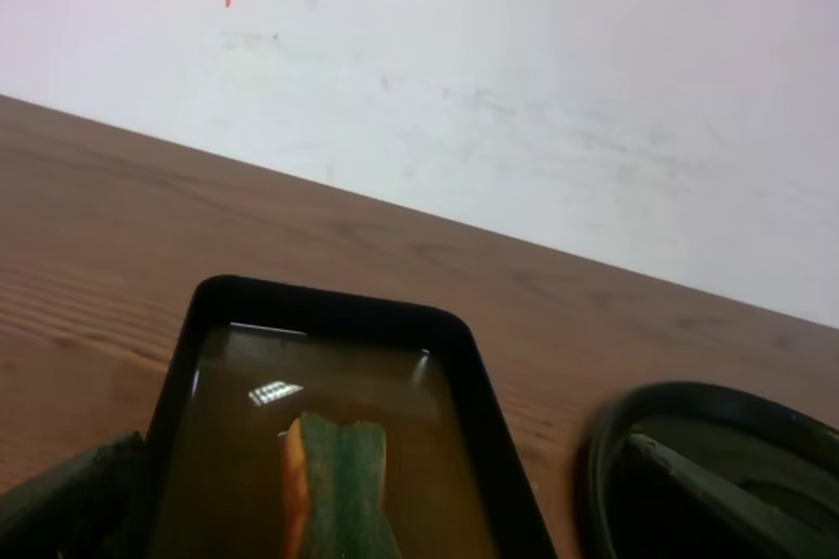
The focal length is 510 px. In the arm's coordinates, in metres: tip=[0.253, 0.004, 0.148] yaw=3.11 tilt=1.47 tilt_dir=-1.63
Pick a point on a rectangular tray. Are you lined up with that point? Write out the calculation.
Rectangular tray: at (290, 349)
Going straight down, the gripper lands: below the image
Gap right in the image ≈ -0.020 m
Gap up in the image ≈ 0.208 m
Image right, in the arm's axes = (cos(yaw), sin(yaw)) = (cos(3.11), sin(3.11)) = (-1.000, 0.032)
Image up, in the arm's axes = (-sin(yaw), cos(yaw)) = (-0.032, -1.000)
Move = gap right × image right + gap up × image up = -0.020 × (-1.000, 0.032) + 0.208 × (-0.032, -1.000) = (0.013, -0.209) m
Target = tip + move = (0.253, 0.004) + (0.013, -0.209) = (0.266, -0.205) m
Distance to move = √(0.013² + (-0.209)²) = 0.209 m
Lined up (within 0.02 m)? 0.209 ≥ 0.02, so no
